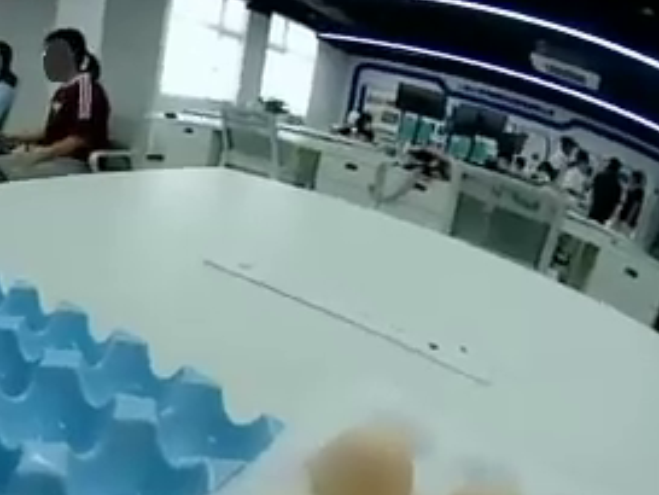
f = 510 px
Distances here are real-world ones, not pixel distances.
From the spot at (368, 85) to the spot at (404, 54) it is 2.3 feet.
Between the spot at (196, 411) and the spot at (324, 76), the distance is 23.1 feet.
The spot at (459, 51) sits 20.0 feet from the camera.
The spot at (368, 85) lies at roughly 22.6 feet from the camera.
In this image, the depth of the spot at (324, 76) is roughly 22.4 feet.
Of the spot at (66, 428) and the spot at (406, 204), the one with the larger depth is the spot at (406, 204).
